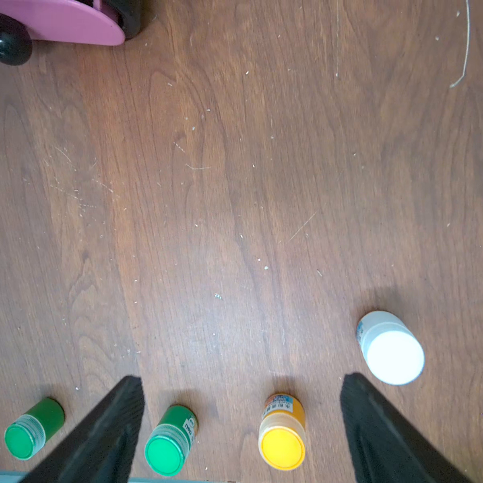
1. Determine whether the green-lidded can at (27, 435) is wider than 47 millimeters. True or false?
False.
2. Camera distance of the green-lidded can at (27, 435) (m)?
0.237
